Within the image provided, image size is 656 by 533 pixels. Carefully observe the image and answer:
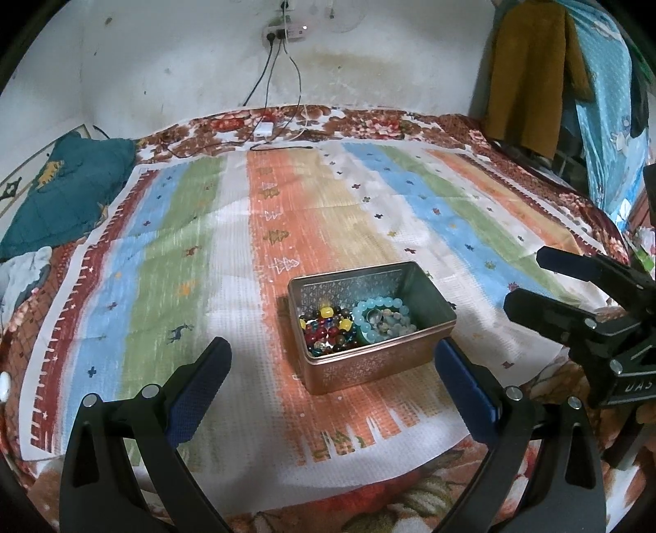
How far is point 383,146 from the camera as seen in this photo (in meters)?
0.80

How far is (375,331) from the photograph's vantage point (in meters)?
0.27

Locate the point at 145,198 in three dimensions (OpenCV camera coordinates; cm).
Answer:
(-47.0, -18.2, 48.4)

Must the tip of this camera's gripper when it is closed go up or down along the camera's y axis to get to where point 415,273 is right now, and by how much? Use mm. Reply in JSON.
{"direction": "up", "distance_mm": 32}

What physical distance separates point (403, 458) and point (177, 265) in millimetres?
372

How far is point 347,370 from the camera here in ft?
0.64

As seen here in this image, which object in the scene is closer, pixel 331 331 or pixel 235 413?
pixel 235 413

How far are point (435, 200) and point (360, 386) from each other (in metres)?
0.45

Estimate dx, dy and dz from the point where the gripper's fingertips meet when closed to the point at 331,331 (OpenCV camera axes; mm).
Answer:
(-1, 28, 127)

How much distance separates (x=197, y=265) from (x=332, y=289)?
0.21m

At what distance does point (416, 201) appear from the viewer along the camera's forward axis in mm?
504

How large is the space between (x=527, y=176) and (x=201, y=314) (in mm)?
1258

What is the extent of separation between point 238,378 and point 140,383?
117 mm

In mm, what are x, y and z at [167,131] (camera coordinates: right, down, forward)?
(-700, -590, 775)

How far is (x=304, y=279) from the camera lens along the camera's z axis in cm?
24.3

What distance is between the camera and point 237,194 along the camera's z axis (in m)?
0.49

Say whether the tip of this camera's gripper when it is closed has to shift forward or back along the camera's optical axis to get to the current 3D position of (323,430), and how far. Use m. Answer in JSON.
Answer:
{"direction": "forward", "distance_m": 0.055}

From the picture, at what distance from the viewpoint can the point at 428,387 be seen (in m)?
0.22

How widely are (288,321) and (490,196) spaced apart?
2.179 ft

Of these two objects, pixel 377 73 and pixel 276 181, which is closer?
pixel 276 181

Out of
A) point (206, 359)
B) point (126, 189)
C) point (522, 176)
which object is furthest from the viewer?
point (522, 176)

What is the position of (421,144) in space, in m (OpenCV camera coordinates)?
(0.366, -0.518, 0.901)

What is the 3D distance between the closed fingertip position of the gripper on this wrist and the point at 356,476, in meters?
0.13

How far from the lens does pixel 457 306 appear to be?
294 mm

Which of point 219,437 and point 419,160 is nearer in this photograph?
point 219,437

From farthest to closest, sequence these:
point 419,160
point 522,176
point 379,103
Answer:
1. point 379,103
2. point 522,176
3. point 419,160

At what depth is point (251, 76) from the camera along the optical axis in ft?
2.60
